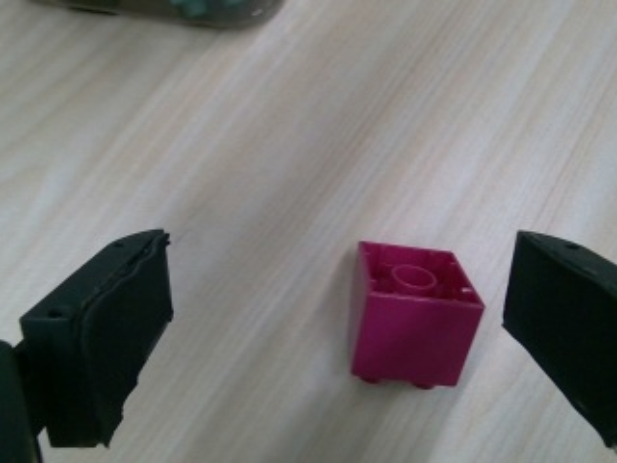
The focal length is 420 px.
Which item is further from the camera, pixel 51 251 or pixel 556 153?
pixel 556 153

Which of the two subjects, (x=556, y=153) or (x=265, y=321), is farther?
(x=556, y=153)

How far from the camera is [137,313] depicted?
0.08m

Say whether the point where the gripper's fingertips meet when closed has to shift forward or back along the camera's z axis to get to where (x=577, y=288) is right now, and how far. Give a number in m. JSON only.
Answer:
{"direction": "back", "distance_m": 0.037}

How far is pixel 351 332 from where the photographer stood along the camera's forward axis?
132mm

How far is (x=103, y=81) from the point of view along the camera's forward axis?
0.16m

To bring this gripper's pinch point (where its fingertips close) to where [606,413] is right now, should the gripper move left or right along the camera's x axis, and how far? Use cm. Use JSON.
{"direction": "right", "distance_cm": 4.3}

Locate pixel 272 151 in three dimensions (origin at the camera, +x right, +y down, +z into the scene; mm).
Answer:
(-14, -30, 158)

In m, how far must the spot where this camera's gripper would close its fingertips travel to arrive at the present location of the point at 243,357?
0.05

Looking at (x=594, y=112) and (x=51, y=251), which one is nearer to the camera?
(x=51, y=251)

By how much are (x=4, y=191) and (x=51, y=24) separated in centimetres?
7.5

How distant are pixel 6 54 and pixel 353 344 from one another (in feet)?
0.57

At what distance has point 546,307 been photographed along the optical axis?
0.09 m

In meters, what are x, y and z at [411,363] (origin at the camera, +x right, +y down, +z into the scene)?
(0.030, 0.038, 0.122)

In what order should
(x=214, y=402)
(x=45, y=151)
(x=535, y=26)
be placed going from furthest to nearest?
(x=535, y=26) → (x=45, y=151) → (x=214, y=402)

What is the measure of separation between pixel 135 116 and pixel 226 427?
0.12 meters

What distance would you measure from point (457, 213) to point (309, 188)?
0.181ft

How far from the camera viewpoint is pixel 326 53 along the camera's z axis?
172 mm

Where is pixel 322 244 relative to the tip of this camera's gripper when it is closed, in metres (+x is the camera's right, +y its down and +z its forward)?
(-0.002, -0.003, 0.034)

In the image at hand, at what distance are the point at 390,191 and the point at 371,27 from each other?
7.5cm

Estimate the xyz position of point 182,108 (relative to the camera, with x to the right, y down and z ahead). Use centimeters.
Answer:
(-4.9, -4.7, 16.1)

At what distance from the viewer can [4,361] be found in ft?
0.20

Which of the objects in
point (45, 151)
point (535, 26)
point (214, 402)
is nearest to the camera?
point (214, 402)

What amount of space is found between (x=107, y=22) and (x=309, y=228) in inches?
4.81

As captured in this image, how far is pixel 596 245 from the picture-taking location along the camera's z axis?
15.3 cm

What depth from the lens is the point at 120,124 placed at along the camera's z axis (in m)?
0.16

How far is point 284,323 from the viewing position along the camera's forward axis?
139 mm
